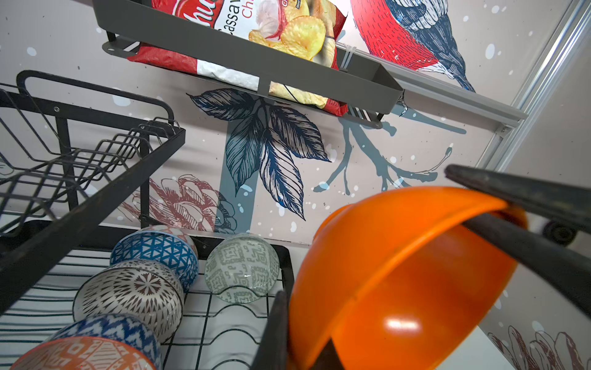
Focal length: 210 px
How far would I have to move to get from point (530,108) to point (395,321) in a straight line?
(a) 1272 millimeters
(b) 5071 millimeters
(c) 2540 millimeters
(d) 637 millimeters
d
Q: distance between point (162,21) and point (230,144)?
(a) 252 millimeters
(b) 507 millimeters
a
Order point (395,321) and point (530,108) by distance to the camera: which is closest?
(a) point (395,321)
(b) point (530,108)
a
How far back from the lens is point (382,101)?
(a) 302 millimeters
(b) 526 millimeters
a
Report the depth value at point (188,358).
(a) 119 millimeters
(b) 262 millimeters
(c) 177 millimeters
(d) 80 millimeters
b
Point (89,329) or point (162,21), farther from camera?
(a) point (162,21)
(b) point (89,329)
a
